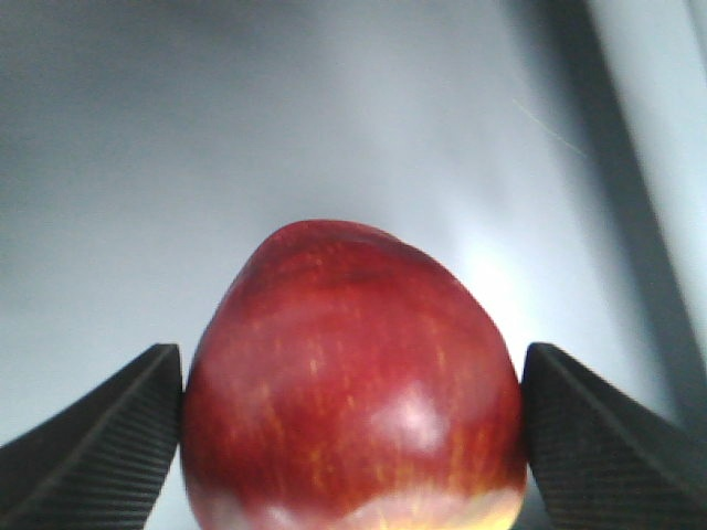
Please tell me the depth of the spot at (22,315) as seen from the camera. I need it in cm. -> The depth is 29 cm.
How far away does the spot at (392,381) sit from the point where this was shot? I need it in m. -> About 0.10 m.
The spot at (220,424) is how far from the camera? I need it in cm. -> About 10 cm from the camera.
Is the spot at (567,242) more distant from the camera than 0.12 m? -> Yes
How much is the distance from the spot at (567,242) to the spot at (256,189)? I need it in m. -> approx 0.14 m
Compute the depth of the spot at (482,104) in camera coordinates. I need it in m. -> 0.25 m.
